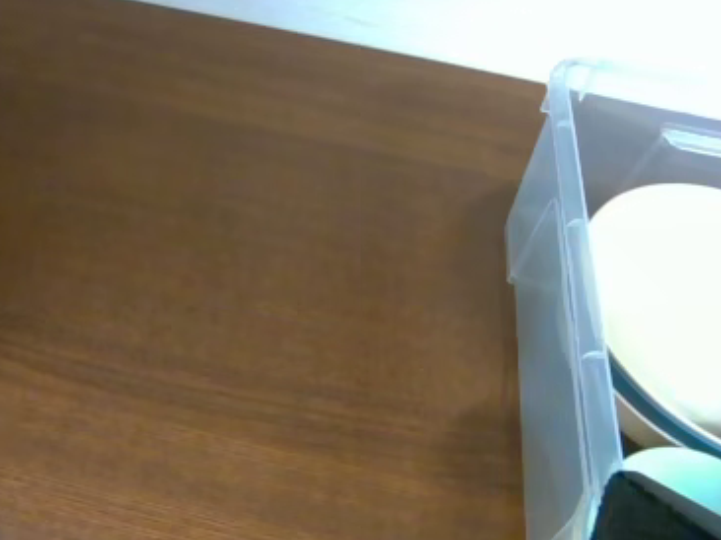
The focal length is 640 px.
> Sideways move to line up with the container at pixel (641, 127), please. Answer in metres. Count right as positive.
+0.235
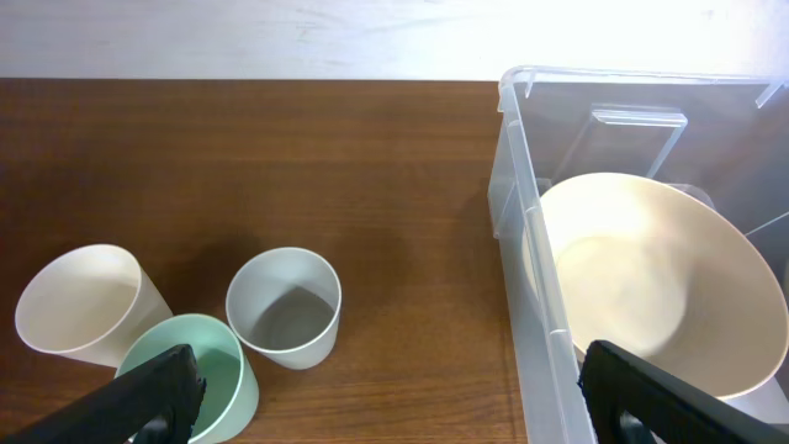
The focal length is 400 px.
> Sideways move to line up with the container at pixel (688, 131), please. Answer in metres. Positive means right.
+0.281
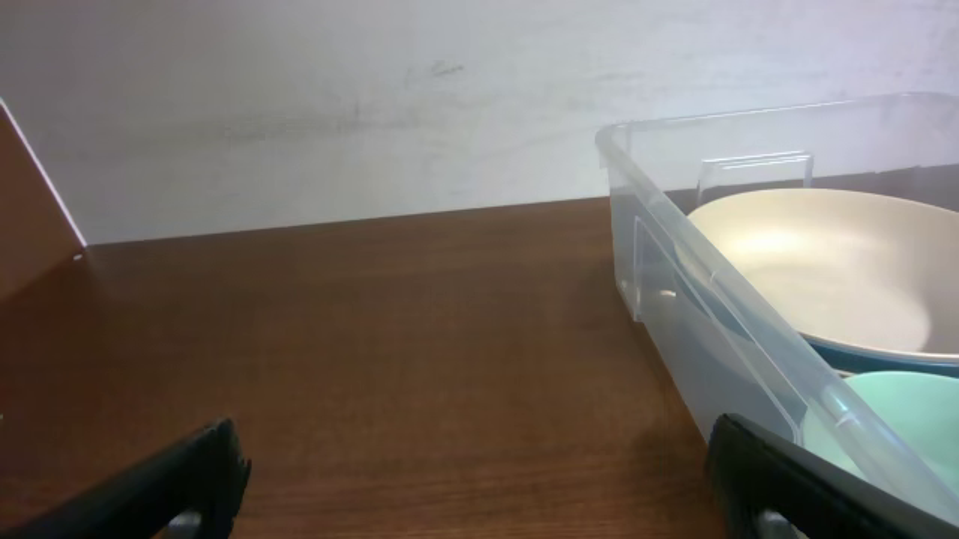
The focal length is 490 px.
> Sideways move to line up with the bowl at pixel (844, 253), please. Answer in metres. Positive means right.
+0.279
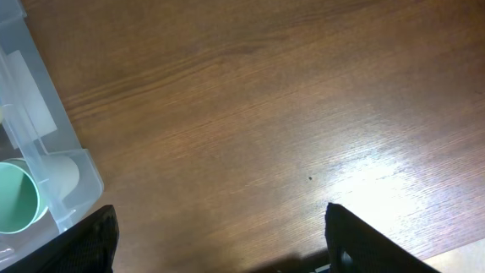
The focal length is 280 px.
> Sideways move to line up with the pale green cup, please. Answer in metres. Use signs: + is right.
-0.232
